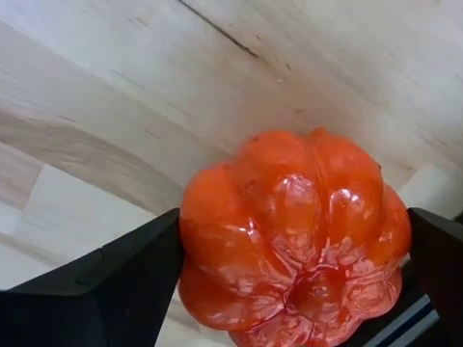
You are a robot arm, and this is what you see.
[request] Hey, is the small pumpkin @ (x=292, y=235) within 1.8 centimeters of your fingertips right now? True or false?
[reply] False.
